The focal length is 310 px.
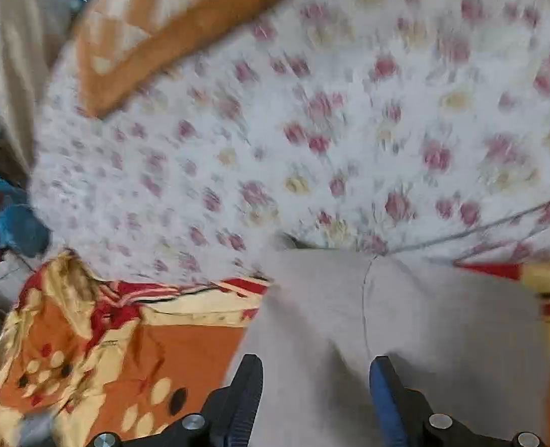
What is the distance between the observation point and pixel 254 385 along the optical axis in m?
0.10

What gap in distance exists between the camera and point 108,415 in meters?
0.31

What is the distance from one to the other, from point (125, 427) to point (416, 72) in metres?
0.50

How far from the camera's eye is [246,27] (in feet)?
0.99

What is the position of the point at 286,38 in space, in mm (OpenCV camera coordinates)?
(6, -204, 295)

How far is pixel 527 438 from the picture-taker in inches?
1.77

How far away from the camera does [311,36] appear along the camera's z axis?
11.22 inches

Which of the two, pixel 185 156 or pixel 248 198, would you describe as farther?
pixel 185 156

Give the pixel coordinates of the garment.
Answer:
[388,320]

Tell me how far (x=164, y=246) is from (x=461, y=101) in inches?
16.71

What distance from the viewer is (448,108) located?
0.23 metres

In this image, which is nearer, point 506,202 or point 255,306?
point 506,202

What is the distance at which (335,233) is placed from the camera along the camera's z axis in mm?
306

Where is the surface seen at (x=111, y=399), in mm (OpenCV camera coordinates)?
(-234, 224, 331)

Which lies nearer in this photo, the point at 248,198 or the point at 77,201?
the point at 248,198

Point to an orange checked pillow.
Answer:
(167, 13)

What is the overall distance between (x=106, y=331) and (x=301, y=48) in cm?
54.5

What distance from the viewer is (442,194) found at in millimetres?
246

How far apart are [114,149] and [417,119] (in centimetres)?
46.4
